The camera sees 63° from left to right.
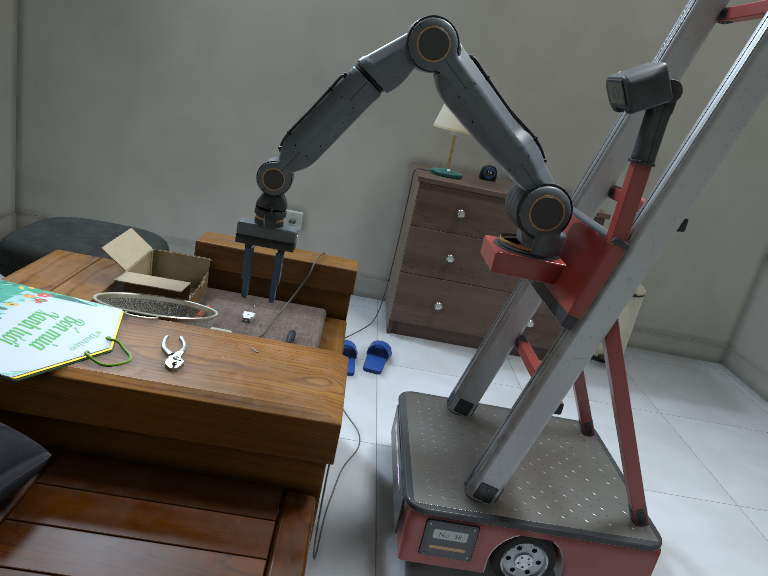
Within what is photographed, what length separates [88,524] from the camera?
836 mm

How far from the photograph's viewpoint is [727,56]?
2764 millimetres

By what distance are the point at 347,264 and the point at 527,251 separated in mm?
528

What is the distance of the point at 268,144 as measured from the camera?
9.418 feet

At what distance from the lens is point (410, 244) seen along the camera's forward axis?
2574 mm

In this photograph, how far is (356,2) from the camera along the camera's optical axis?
2.682 metres

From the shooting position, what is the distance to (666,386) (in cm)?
279.3

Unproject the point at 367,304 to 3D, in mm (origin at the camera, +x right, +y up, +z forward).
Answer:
(-80, -80, 3016)

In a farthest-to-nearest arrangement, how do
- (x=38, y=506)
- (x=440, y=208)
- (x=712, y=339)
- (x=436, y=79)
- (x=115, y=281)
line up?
(x=712, y=339)
(x=440, y=208)
(x=115, y=281)
(x=436, y=79)
(x=38, y=506)

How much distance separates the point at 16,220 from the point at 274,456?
8.544ft

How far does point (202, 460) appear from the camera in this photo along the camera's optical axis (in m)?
0.976

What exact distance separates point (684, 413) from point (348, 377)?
1.403 meters

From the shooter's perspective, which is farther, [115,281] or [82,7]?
[82,7]

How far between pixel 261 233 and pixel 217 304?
0.305 m

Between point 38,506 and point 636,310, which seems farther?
point 636,310

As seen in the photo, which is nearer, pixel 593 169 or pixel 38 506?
pixel 38 506

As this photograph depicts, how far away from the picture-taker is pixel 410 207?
2697 mm

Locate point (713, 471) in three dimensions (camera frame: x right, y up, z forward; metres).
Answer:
(1.132, -0.630, 2.145)

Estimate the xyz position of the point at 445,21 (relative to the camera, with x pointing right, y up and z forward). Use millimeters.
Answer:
(120, 521, 1222)

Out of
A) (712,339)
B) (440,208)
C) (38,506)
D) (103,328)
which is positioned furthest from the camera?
(712,339)

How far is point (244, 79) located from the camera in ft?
9.118

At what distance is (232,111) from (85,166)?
74.2cm

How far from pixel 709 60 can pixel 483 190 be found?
4.091 ft
